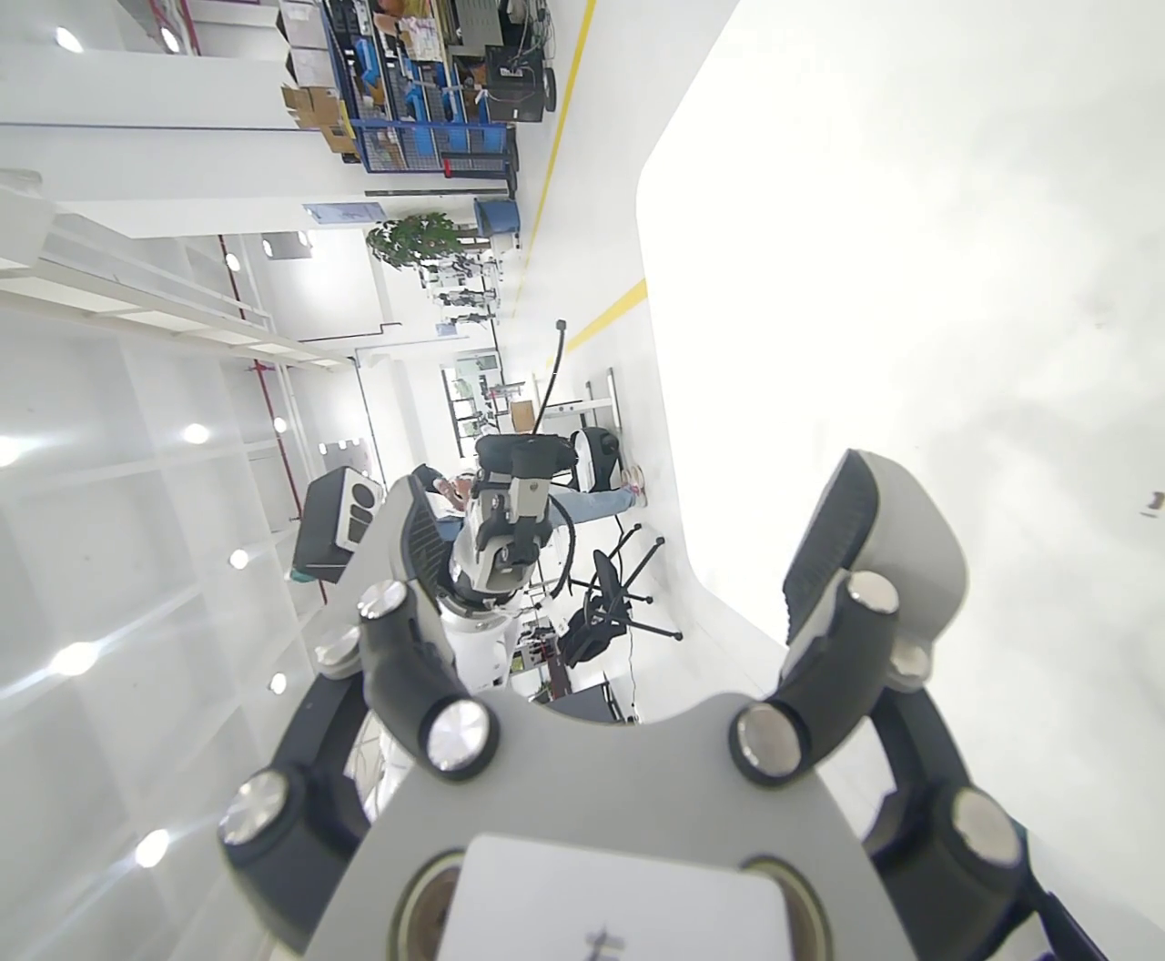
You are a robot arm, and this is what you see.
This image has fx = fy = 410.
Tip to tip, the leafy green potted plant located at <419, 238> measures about 4 ft.
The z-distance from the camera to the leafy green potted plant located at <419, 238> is 17 ft.
